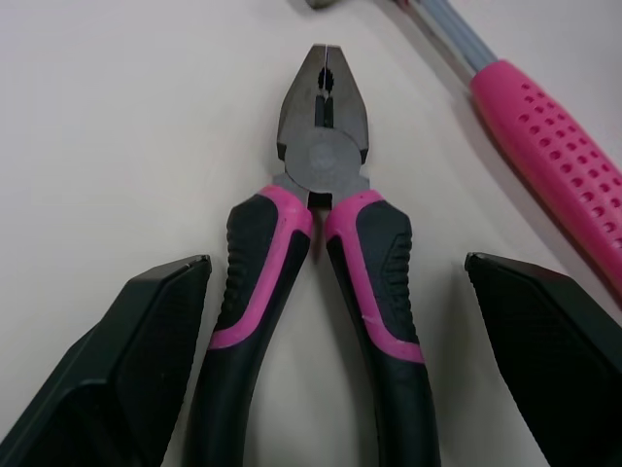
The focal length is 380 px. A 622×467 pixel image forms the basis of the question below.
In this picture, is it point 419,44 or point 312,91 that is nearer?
point 312,91

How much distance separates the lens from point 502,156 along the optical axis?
0.120 meters

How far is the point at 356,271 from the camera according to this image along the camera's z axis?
8.4 cm

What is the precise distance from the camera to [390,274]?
8.3 cm

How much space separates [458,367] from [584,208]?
0.055 metres

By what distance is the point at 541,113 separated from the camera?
0.111 metres

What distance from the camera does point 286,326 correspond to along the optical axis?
0.335 ft

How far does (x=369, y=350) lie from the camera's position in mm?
79

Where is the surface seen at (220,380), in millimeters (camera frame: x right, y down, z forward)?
(-18, 30, 77)

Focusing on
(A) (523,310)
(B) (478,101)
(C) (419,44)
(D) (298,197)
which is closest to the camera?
(A) (523,310)

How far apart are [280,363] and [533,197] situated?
0.088m

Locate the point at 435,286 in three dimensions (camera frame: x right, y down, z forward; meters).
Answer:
(0.035, 0.015, 0.105)

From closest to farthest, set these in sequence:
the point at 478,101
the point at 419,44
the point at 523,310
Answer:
the point at 523,310 → the point at 478,101 → the point at 419,44

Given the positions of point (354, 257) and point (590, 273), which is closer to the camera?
point (354, 257)

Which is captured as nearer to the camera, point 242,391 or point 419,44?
point 242,391

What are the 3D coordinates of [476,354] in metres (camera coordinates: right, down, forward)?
(0.042, 0.031, 0.096)

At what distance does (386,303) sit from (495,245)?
1.96 inches

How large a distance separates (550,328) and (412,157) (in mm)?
72

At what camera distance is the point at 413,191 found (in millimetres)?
119

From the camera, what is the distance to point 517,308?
0.076 metres

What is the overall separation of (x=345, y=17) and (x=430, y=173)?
7.7 cm

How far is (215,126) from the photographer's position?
5.03 inches

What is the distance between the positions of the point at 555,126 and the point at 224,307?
0.103 metres
